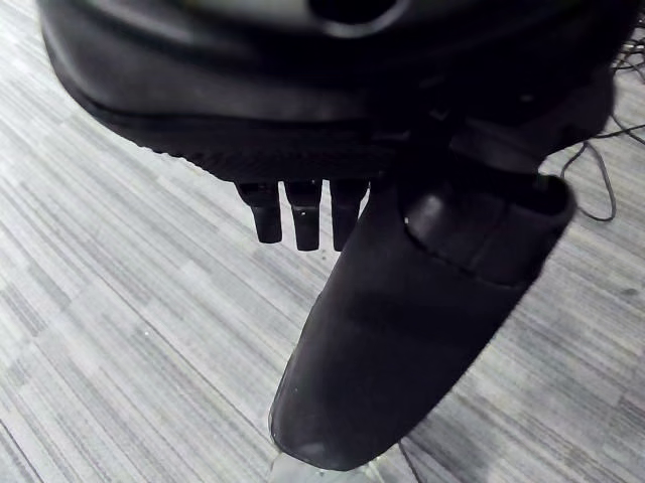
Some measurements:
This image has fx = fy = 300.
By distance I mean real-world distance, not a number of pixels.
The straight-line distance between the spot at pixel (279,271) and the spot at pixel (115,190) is 525 mm.
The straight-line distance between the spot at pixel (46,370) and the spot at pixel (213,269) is 401 mm.
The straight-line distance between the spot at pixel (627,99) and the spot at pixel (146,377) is 1281 mm.
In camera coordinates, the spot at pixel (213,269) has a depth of 705 mm.
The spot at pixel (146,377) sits 625 mm from the camera.
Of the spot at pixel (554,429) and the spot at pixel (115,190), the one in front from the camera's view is the spot at pixel (554,429).
